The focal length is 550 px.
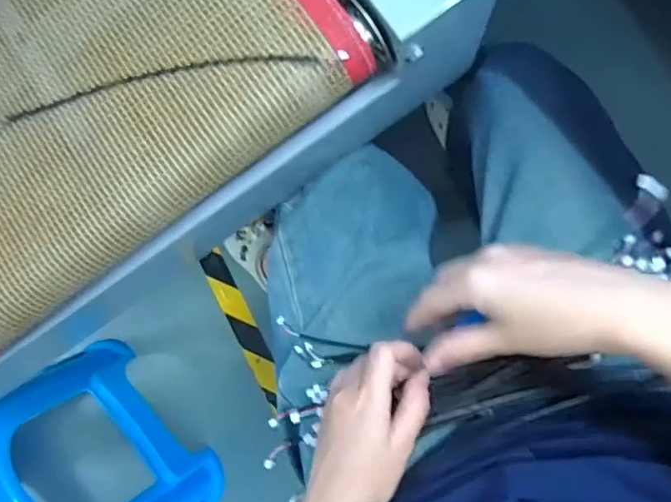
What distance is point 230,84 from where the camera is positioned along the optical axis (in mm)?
400

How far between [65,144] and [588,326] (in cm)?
37.5

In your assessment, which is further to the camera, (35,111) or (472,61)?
(472,61)

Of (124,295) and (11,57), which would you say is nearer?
(11,57)

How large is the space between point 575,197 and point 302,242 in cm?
23.7

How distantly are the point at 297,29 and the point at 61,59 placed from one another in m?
0.190

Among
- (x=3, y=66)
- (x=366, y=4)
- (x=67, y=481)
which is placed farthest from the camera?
(x=67, y=481)

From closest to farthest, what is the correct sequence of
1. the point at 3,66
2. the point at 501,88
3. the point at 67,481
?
the point at 3,66 → the point at 501,88 → the point at 67,481

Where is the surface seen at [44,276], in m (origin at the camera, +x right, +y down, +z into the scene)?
(-0.224, 0.020, 0.415)

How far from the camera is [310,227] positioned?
1.742ft

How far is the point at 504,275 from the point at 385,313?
184mm

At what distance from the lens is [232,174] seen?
42.1 cm

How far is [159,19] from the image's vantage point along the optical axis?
0.410 m

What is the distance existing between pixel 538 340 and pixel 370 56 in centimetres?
22.9

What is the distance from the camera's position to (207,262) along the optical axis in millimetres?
999

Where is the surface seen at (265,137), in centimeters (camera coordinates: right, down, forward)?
(-5.3, -8.5, 41.1)

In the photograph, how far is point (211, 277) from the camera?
97.4cm

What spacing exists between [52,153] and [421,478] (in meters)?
0.360

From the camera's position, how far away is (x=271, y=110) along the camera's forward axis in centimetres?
40.2

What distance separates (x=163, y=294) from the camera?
40.73 inches

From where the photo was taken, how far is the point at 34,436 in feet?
2.904

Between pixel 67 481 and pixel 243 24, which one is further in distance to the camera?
pixel 67 481

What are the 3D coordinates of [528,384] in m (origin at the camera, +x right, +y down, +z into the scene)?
(0.138, 0.096, 0.411)
